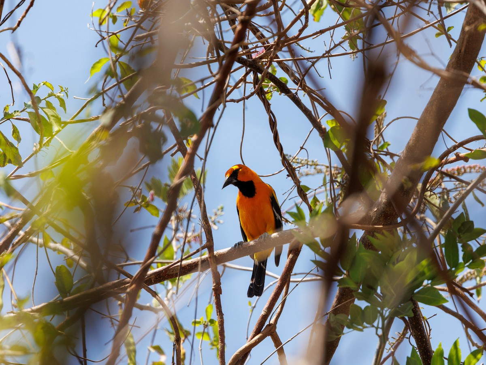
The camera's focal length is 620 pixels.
[request] Give me the width of the oriole, please. Measure in mm. Tell me briefly.
[reply] Around 60 millimetres across.
